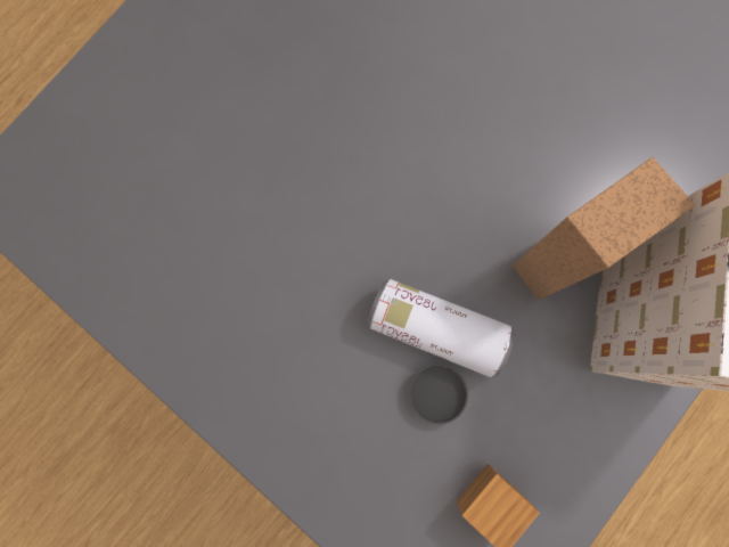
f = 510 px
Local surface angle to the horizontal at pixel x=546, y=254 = 90°
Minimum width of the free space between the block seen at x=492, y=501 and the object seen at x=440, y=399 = 5.4 centimetres
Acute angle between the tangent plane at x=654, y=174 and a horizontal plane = 0°
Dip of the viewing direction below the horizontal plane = 79°
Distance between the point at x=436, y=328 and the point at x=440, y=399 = 8.3 centimetres
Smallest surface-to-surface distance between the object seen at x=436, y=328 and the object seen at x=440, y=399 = 0.6 centimetres
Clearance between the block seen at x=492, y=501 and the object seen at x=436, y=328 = 8.3 centimetres
